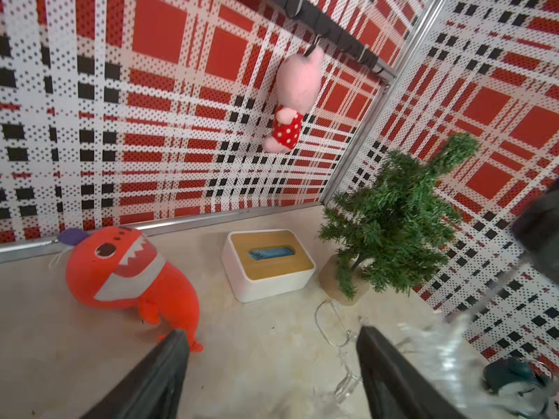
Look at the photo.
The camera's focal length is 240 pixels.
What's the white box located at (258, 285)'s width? ~18.6 cm
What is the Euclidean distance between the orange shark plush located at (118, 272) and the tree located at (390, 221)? ~46.4 cm
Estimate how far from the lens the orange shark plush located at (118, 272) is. ~31.1 cm
